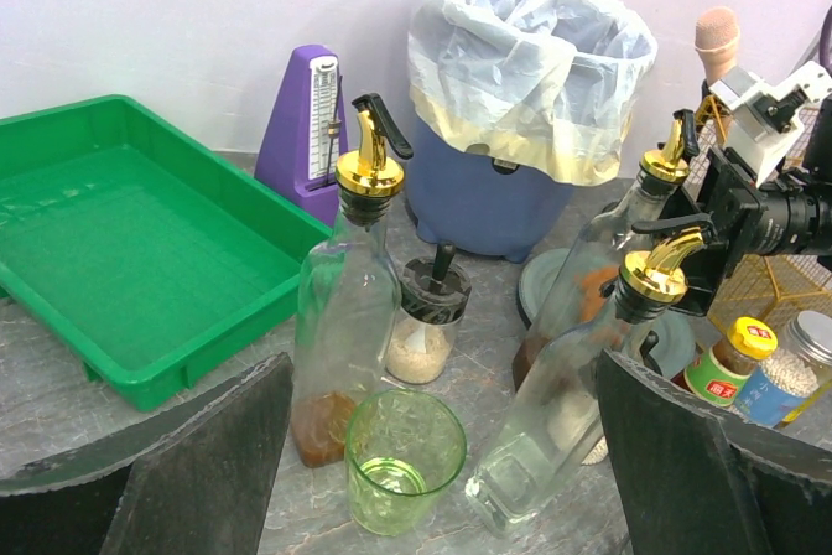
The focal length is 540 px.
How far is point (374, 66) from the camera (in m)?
0.695
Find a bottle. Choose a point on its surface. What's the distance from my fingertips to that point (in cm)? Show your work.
Where the fingertips would meet: pixel (443, 365), depth ≈ 14.9 cm
Bottle: pixel (349, 283), depth ≈ 30.7 cm
Forward = object depth − fingertip depth = 30.7 − 14.9 = 15.8 cm
Right of the fingertips ≈ -5.6 cm
Down from the fingertips ≈ -2.7 cm
Straight-line distance = √(forward² + right² + down²) = √(15.8² + (-5.6)² + (-2.7)²) = 17.0 cm
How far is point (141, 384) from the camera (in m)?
0.376
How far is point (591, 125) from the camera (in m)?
0.500
